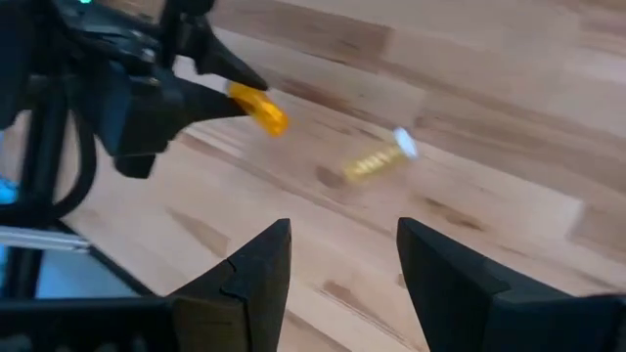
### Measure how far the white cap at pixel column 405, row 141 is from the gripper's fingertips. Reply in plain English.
Straight-line range from the fingertips to the white cap at pixel column 405, row 141: 0.191 m.

